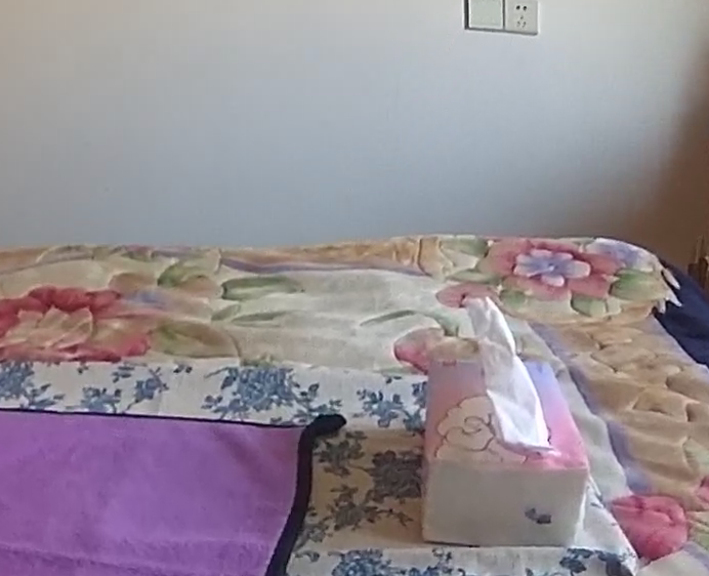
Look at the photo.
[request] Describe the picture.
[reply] A tissue box and a purple cloth with a dark edge lie on layered floral fabrics in front of a plain pale wall with a socket.
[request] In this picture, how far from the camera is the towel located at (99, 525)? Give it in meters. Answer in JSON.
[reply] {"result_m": 0.40}
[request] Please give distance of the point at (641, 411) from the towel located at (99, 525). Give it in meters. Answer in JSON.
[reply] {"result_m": 0.47}
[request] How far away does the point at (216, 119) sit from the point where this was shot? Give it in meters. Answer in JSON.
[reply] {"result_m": 1.75}
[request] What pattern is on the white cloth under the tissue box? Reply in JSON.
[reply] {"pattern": "blue floral"}
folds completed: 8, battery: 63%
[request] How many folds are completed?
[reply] 8 folds
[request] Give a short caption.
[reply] Tissue box on floral bedding
